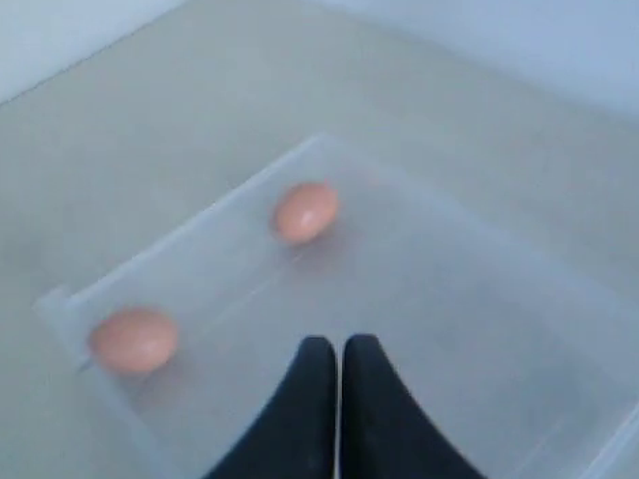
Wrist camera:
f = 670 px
**Question:** closer one? point (314, 211) / point (44, 200)
Use a full sentence.
**Answer:** Weighing point (314, 211) against point (44, 200) for camera distance, the nearer is point (314, 211).

**Question:** What distance is there between point (262, 113) and point (608, 329)? Report lengths in centimeters. No need to be exact. Use a full sentence.
**Answer:** The estimated distance from point (608, 329) to point (262, 113) is 40 centimeters.

**Question:** whether point (548, 388) is farther from the viewer than point (489, 196)
**Answer:** no

**Question:** is point (262, 113) nearer to camera compared to point (608, 329)
**Answer:** no

**Question:** Distance, point (96, 380) to point (548, 388)? Report lengths in centimeters. No need to be exact. Use a full sentence.
**Answer:** From point (96, 380) to point (548, 388) it is 31 centimeters.

